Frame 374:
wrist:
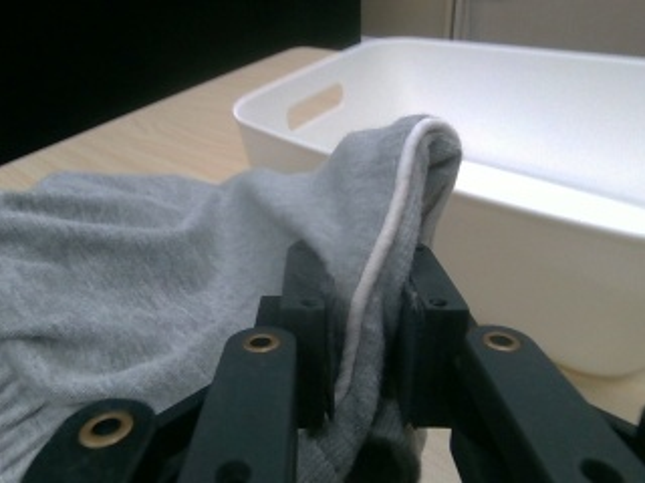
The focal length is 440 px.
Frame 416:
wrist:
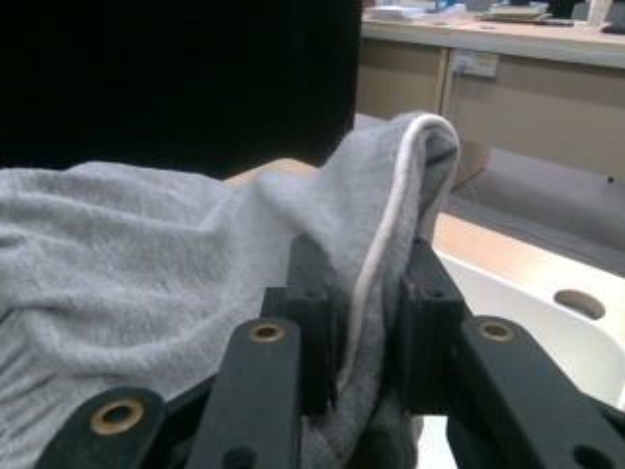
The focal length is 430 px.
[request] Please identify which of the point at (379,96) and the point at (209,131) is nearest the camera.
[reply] The point at (209,131)
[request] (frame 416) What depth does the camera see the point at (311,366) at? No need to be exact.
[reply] ~8 cm
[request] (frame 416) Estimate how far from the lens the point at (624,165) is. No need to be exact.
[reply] ~137 cm
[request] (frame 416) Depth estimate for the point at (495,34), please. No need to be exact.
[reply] ~146 cm
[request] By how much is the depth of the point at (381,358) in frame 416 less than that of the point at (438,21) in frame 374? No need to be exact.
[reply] 155 cm
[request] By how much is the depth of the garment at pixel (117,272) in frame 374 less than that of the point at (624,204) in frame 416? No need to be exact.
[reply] 189 cm
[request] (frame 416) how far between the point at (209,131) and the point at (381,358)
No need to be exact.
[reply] ~114 cm
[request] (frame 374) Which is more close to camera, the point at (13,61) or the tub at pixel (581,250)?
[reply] The tub at pixel (581,250)
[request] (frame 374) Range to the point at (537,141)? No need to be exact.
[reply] ~35 cm
